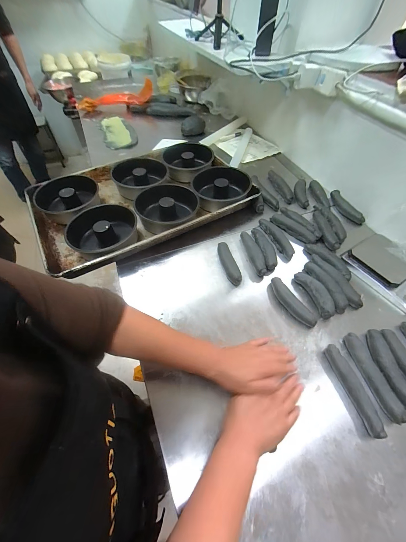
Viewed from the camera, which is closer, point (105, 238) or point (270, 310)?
point (270, 310)

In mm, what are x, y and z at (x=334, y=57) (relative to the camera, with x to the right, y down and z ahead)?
(344, -552, 636)

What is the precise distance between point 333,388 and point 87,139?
1182mm

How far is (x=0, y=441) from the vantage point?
0.481ft

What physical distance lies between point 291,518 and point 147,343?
0.314 metres

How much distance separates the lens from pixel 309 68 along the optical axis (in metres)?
0.651

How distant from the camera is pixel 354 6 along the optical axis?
2.638ft

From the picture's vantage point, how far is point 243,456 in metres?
0.287

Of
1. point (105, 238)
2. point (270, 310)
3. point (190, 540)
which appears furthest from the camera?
point (105, 238)

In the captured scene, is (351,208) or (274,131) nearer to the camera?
(351,208)

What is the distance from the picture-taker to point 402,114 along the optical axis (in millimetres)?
540

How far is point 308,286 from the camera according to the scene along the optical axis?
0.514 m

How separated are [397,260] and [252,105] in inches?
32.35

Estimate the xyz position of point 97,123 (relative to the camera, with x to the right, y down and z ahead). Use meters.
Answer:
(-0.477, -0.656, 1.059)

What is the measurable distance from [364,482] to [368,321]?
0.286 m

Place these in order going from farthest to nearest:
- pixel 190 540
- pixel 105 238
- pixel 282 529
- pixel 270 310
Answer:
pixel 105 238 > pixel 270 310 > pixel 282 529 > pixel 190 540

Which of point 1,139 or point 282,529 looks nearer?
point 282,529

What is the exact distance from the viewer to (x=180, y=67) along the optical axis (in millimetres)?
1330

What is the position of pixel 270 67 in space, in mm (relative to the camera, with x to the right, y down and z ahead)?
(199, -590, 709)

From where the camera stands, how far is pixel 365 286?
53.1cm

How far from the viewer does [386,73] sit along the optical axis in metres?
0.628

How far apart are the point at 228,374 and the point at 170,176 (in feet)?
2.080

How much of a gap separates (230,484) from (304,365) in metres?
0.242
